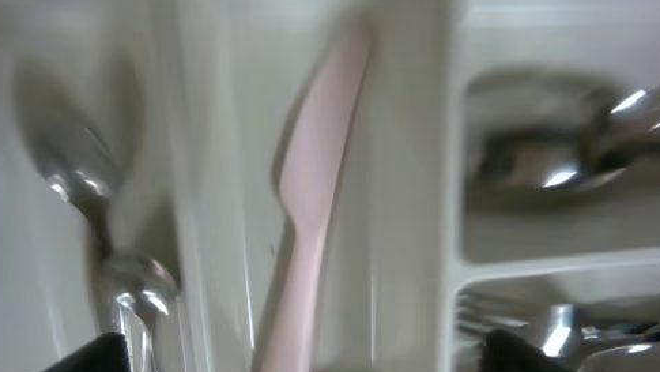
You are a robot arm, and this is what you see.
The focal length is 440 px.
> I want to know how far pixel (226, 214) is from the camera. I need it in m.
It's 0.178 m away.
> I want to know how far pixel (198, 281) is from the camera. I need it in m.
It's 0.182 m away.
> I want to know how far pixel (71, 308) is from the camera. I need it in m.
It's 0.178 m away.
